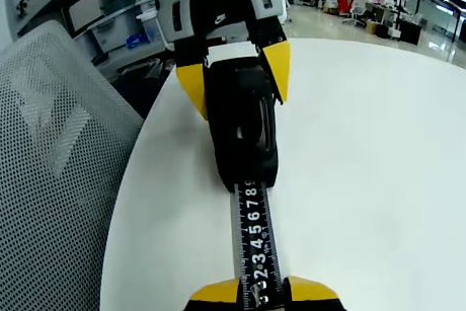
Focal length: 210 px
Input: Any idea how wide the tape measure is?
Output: 21 mm
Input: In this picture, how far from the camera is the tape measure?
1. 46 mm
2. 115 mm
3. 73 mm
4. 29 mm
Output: 2
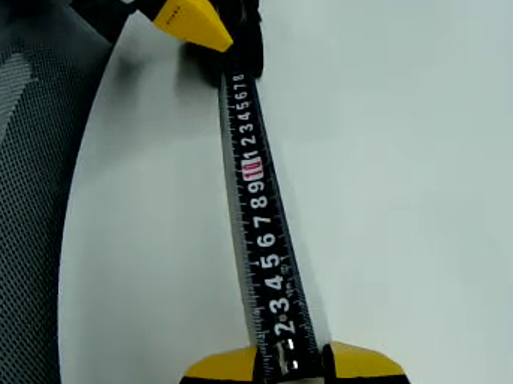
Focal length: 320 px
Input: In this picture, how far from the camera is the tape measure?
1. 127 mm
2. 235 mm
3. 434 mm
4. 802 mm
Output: 1
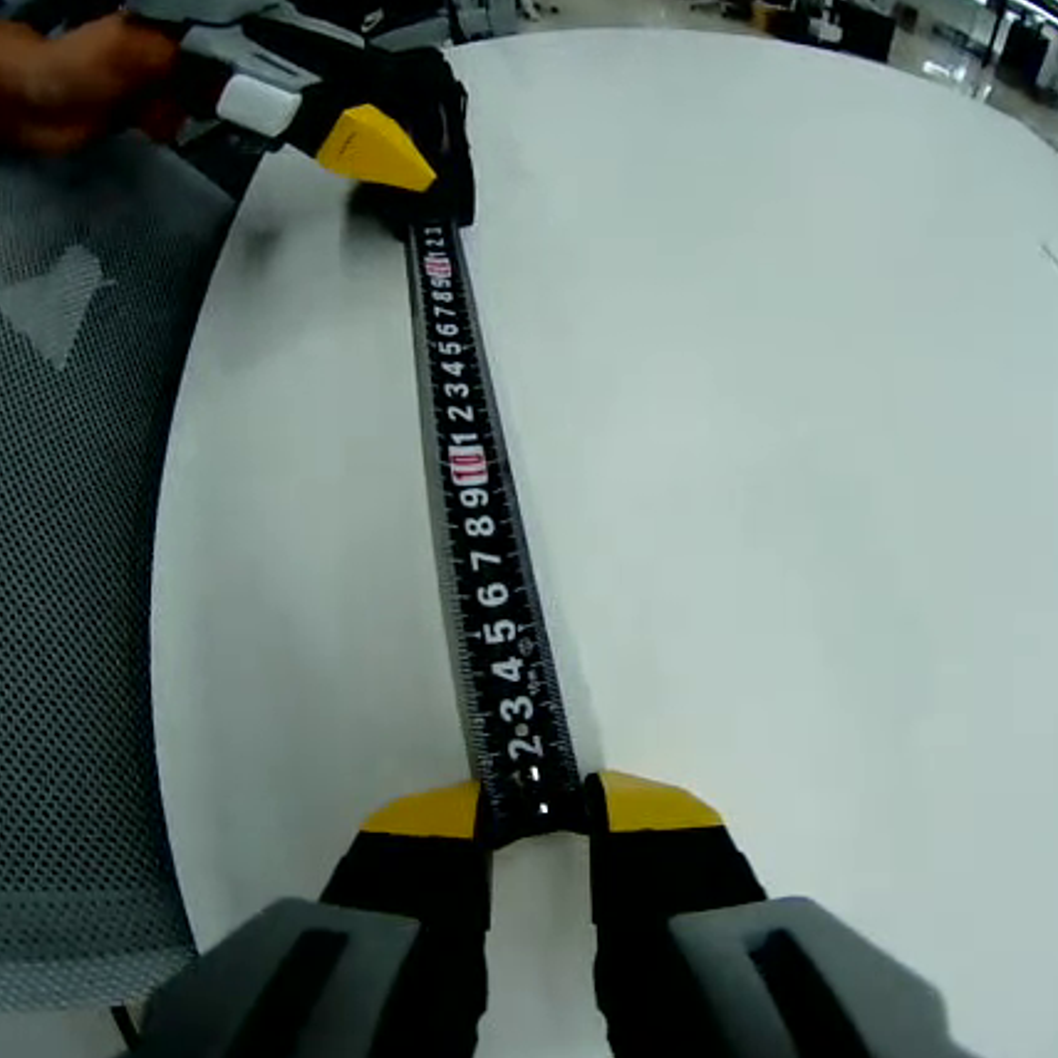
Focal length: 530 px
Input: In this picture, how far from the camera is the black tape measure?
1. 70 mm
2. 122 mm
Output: 2
